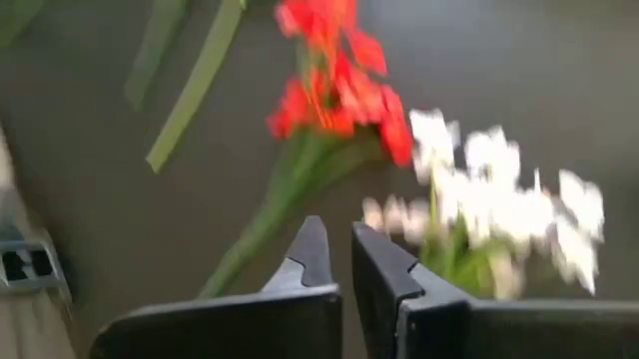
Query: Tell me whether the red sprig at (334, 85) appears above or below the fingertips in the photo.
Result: The red sprig at (334, 85) appears above the fingertips in the photo.
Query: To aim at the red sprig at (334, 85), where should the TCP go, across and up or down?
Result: 4 millimeters to the left and 36 millimeters up.
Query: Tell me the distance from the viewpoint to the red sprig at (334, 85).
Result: I'd estimate 257 millimeters.
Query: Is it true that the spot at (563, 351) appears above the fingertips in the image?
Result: No.
